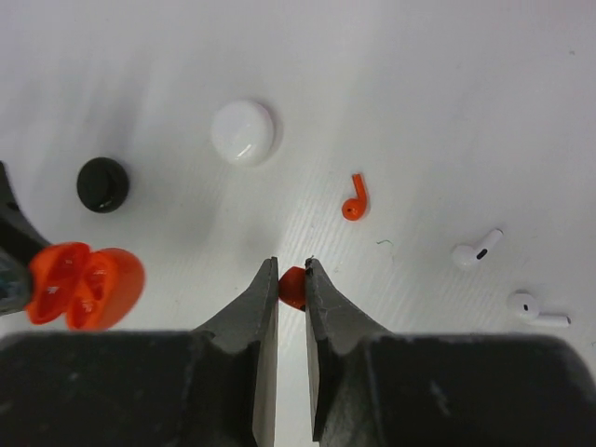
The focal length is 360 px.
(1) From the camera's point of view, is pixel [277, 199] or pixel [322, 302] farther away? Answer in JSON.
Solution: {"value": "pixel [277, 199]"}
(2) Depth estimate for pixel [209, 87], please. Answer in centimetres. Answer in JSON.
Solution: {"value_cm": 29.2}
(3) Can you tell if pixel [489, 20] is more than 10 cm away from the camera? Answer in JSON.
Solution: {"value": true}
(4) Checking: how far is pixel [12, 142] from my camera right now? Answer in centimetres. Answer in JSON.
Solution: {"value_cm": 37.0}
